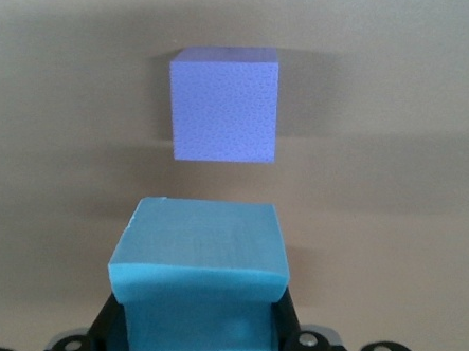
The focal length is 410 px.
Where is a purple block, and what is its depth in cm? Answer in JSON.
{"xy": [223, 104], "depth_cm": 23.8}
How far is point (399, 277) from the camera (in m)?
0.349
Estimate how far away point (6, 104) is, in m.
0.315
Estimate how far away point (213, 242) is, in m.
0.151
